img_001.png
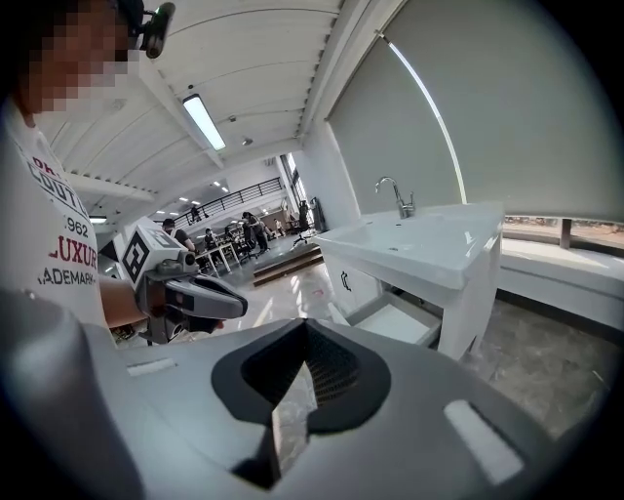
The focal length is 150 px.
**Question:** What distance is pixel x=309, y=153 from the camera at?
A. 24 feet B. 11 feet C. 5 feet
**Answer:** B

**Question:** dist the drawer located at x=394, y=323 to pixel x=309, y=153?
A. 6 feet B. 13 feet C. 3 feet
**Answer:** B

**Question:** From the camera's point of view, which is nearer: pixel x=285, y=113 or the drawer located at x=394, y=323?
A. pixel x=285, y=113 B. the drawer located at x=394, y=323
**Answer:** B

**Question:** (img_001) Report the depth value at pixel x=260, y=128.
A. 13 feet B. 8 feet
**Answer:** B

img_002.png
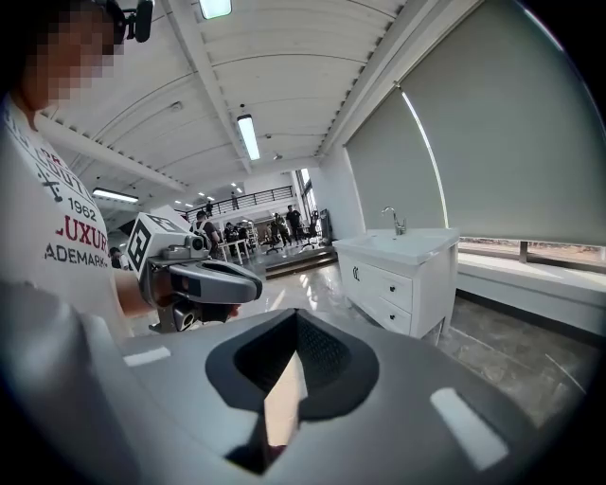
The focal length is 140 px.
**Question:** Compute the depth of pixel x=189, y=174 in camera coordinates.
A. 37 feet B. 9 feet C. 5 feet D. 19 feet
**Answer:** B

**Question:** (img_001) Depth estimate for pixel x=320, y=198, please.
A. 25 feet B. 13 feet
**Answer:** B

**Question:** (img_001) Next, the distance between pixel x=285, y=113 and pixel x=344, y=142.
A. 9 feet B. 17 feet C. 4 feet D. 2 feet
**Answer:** C

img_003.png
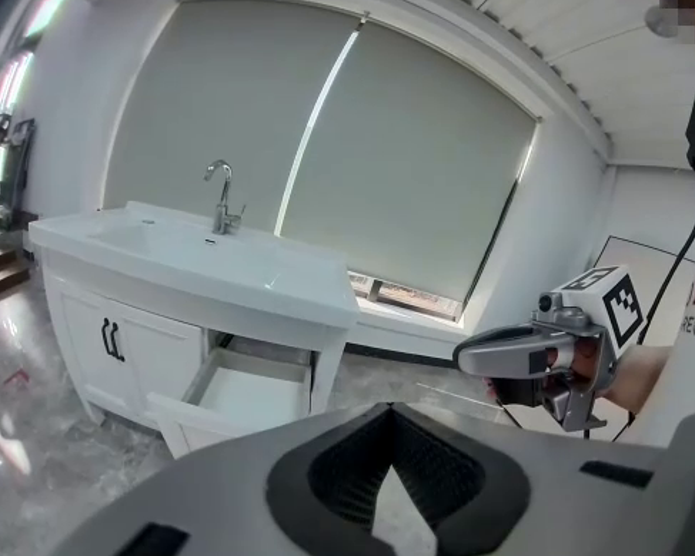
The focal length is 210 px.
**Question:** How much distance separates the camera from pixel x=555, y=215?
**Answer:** 5 feet

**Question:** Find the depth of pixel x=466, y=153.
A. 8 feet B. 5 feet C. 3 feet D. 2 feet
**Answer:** B

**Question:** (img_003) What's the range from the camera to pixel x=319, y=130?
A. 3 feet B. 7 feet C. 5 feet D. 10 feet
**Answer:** C

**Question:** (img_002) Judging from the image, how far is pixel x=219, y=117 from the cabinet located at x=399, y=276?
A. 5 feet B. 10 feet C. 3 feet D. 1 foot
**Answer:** B

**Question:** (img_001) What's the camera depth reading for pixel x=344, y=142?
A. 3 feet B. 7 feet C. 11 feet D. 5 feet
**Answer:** B

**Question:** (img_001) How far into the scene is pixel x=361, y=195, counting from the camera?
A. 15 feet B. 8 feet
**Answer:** B

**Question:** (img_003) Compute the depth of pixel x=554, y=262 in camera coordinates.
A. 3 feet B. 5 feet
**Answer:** B

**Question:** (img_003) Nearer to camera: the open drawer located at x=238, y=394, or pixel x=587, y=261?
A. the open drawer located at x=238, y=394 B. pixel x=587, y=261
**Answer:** A

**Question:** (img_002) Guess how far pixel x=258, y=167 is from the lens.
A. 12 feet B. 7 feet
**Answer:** A

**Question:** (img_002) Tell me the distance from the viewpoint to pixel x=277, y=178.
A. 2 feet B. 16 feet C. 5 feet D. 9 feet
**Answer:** B

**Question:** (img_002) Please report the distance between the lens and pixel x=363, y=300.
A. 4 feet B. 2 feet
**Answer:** A

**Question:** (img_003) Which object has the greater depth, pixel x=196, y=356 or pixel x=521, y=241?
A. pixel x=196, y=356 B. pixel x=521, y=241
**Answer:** B

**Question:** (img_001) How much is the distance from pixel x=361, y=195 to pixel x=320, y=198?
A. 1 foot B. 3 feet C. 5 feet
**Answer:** C

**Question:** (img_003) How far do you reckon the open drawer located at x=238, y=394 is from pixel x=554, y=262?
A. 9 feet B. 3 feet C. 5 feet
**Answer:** A

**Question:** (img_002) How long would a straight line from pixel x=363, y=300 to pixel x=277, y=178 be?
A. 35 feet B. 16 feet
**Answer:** B

